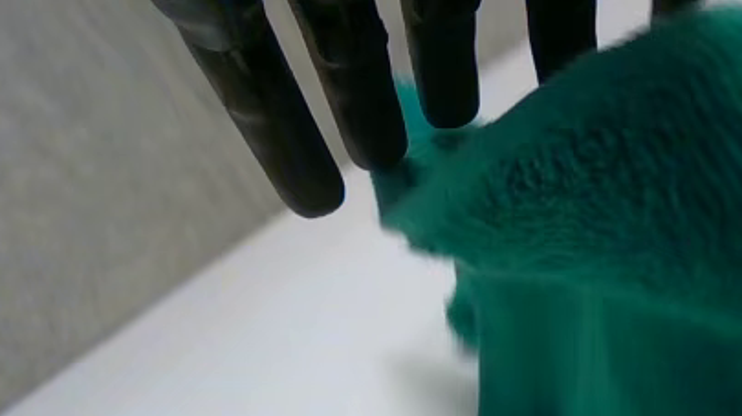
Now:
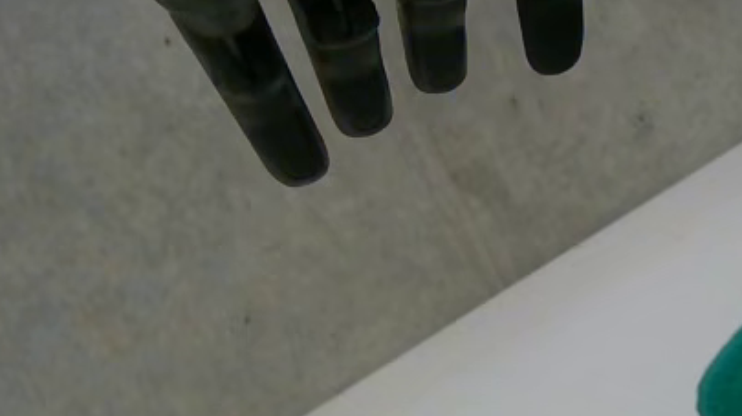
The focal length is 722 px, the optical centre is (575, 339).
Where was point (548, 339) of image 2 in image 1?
[329, 266]
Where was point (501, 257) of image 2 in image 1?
[268, 184]
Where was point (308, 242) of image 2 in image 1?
[38, 179]
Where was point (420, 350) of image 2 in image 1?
[191, 288]
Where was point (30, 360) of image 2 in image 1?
out of view
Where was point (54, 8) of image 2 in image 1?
out of view
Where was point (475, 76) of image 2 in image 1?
out of view
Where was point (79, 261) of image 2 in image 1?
out of view
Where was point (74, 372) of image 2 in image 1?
out of view
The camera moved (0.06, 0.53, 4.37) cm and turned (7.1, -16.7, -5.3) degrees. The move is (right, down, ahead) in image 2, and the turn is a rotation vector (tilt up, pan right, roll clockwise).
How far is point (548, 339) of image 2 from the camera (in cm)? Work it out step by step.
In image 1: (329, 266)
Lens distortion: small
Without the rotation = (329, 266) rotated by (-7.1, 16.7, 5.3) degrees = (552, 346)
Disparity in y = 346 - 339 = 7 px, too small to triangulate
Estimated depth ≈ 58.6 cm
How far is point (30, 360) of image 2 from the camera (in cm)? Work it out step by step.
In image 1: out of view, so can't triangulate
Estimated depth ≈ 56.5 cm
